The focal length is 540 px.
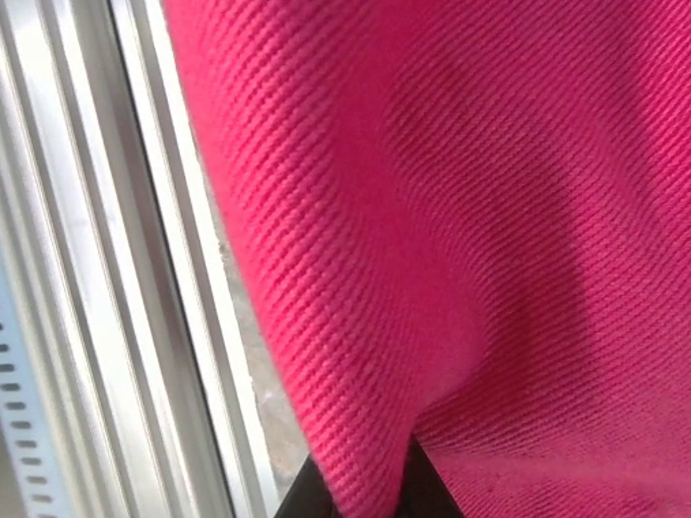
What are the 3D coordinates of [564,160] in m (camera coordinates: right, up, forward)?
(0.040, 0.018, 0.096)

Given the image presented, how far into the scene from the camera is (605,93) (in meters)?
0.096

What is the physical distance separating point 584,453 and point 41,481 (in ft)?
0.988

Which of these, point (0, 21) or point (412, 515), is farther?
point (0, 21)

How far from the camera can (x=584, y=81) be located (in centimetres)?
9.5

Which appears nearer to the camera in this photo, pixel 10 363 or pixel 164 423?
pixel 164 423

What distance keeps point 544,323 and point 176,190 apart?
168 mm

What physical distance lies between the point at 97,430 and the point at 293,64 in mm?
264

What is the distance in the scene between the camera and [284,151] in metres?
0.062

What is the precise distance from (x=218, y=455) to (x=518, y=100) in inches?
8.04

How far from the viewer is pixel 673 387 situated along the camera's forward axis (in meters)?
0.099

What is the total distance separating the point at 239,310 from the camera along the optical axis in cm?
21.9

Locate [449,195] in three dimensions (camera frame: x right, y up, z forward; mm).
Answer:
(18, 11, 91)

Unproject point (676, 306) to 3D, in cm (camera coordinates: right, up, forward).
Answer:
(6.0, -0.9, 9.5)

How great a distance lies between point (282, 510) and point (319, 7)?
0.059 meters

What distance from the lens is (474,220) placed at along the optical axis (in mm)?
94

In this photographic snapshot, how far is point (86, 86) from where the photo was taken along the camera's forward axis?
0.768 ft

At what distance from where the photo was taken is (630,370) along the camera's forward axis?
0.317 ft

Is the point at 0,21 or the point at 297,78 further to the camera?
the point at 0,21

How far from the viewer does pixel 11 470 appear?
0.307 metres

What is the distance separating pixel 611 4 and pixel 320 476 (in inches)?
3.63

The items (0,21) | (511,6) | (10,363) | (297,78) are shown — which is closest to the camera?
(297,78)

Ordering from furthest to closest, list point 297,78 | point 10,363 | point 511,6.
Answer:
point 10,363, point 511,6, point 297,78
